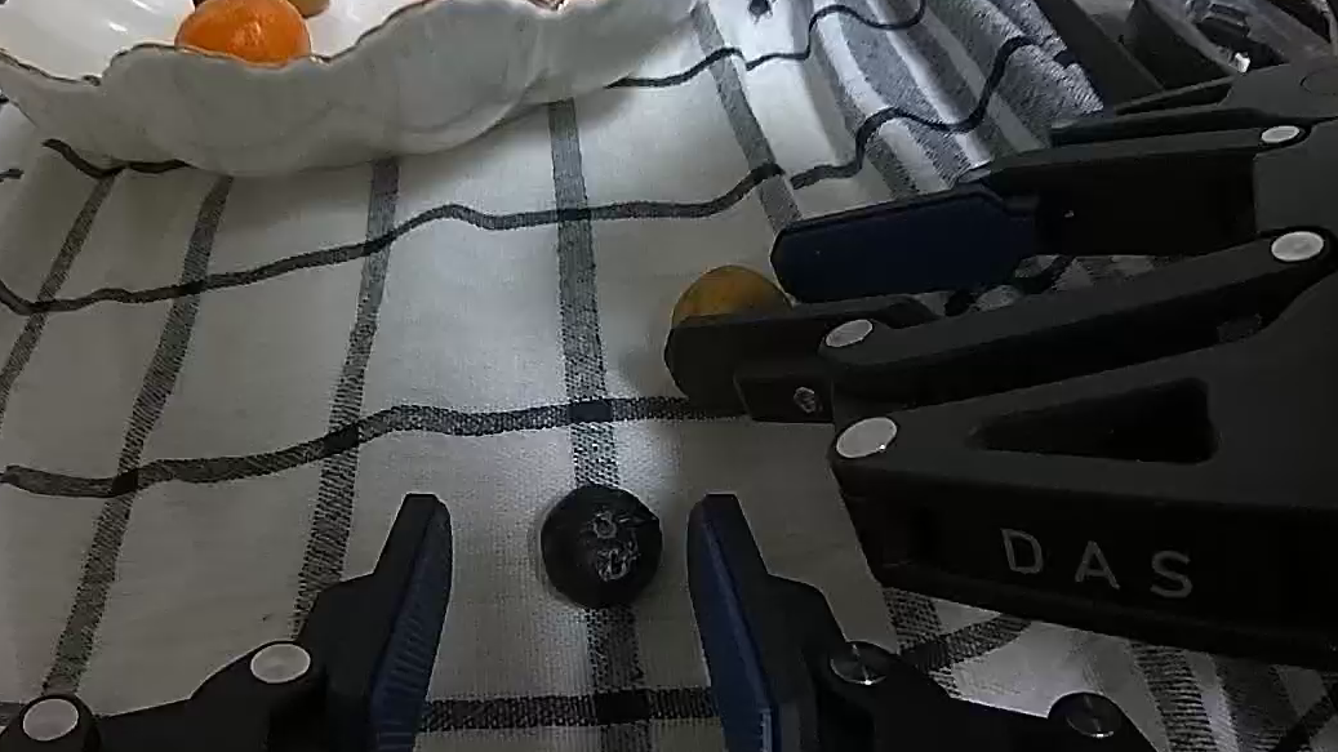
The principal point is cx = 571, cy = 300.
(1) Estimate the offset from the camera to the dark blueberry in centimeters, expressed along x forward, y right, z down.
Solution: (13.3, 0.6, 4.0)
